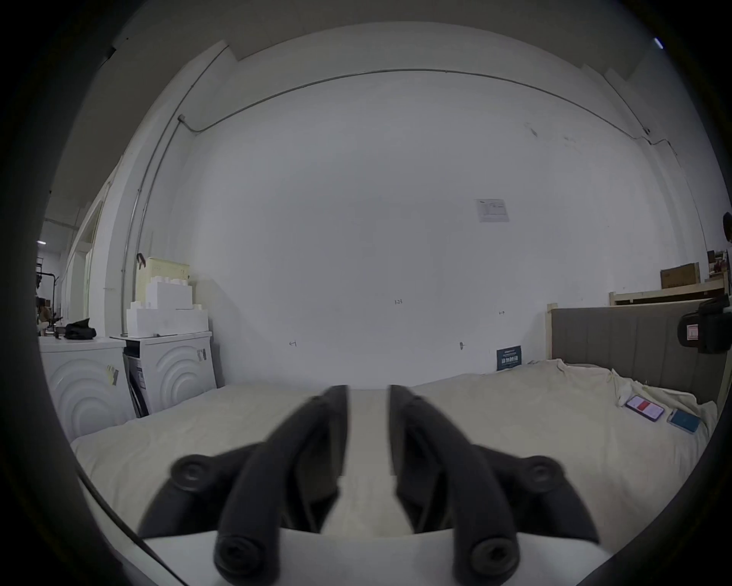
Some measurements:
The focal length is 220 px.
estimated depth of pixel (371, 434) = 61.3 centimeters
3D distance between pixel (299, 216) and pixel (490, 310) = 130.3 centimeters
pixel (297, 118) depth = 137.8 centimeters
pixel (299, 216) depth value = 129.0 centimeters
pixel (456, 174) to pixel (371, 434) straight line = 147.9 centimeters
range to pixel (362, 336) = 119.0 centimeters
pixel (456, 174) depth estimate = 119.5 centimeters
